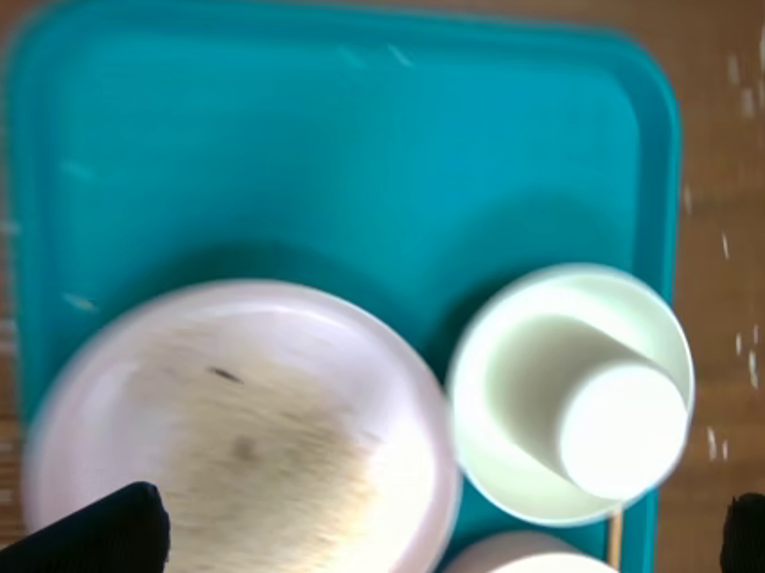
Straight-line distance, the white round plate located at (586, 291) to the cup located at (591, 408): 6.0 centimetres.
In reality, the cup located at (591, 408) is 5.8 centimetres wide.
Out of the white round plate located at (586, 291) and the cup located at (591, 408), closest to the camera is the cup.
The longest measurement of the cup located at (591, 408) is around 8.5 centimetres.
